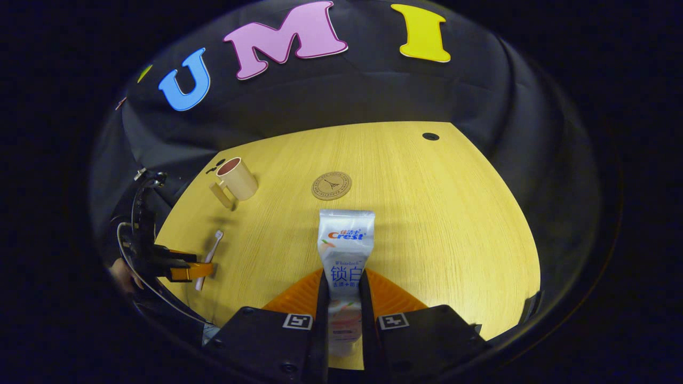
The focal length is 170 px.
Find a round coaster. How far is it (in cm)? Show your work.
Location: (331, 187)
Opposite edges: (312, 186), (350, 186)
Apparent size = 350 − 312 = 38 px
Actual size ≈ 9.0 cm
Distance = focal length × actual size / apparent size = 170 × 9.0 / 38 = 40.3 cm
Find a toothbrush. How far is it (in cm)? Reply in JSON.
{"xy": [219, 233], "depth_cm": 32.2}
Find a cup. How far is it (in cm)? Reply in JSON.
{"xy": [233, 174], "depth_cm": 34.9}
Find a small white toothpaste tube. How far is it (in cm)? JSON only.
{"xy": [347, 264], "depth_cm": 11.5}
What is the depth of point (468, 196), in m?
0.293
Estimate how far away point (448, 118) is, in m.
0.506
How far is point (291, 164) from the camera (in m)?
0.489
